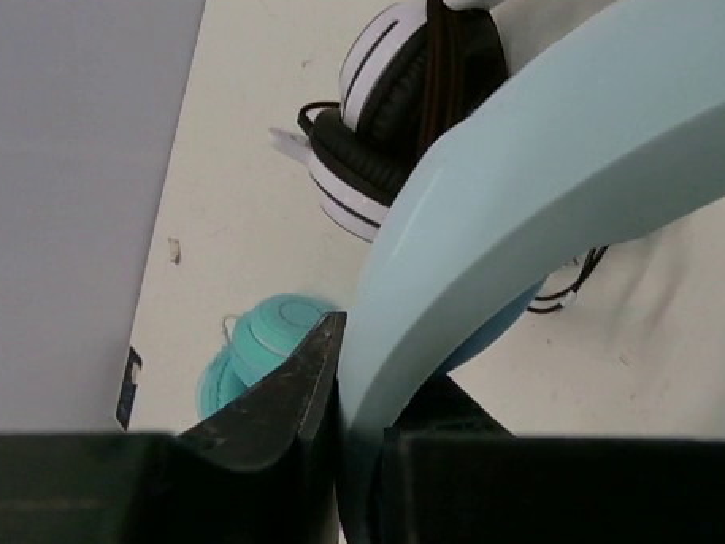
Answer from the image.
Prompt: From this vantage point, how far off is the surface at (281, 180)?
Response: 20.7 inches or so.

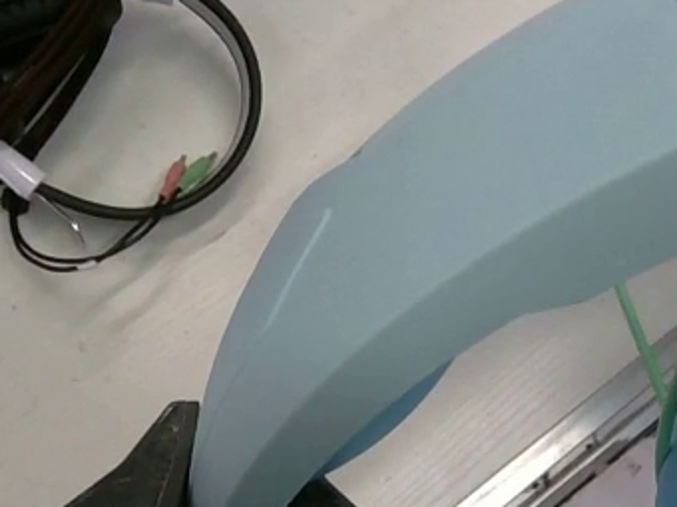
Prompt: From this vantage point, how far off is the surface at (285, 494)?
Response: 3.2 inches or so.

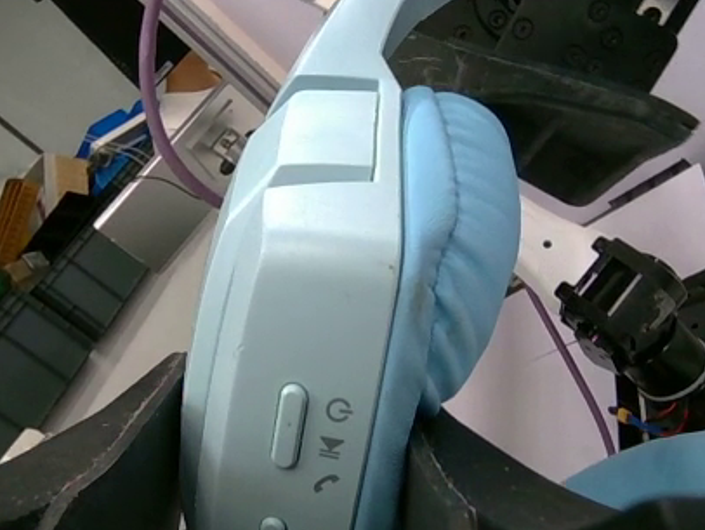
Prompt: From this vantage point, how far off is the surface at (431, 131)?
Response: 4.4 inches or so.

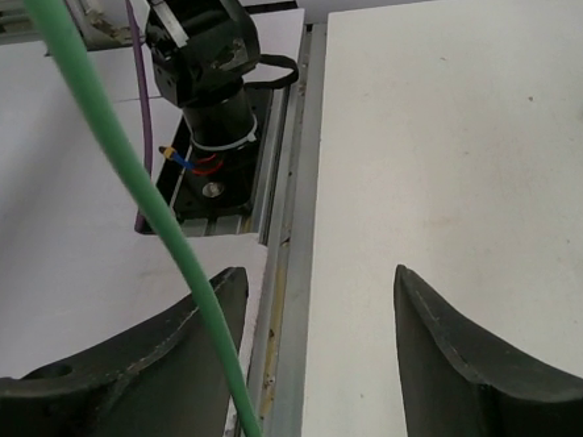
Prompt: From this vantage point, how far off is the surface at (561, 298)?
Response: 12.8 inches or so.

